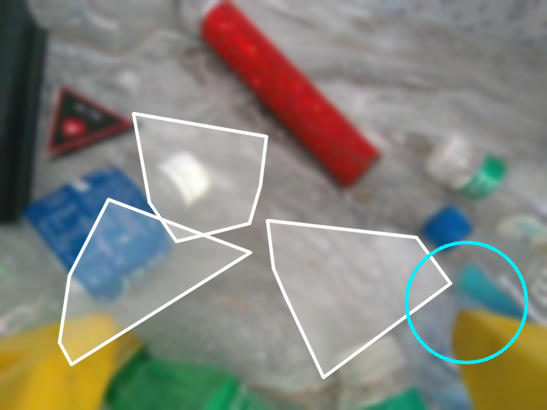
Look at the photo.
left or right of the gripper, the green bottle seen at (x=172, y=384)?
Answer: left
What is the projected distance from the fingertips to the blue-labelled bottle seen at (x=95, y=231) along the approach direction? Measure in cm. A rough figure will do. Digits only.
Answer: 6
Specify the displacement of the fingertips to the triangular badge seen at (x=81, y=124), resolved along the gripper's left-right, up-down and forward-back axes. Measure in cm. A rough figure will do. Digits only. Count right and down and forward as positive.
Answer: (-14, -2, 17)
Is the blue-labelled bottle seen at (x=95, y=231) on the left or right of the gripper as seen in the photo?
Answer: left
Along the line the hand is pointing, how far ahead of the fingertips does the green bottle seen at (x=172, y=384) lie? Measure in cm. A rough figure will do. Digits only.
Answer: 3
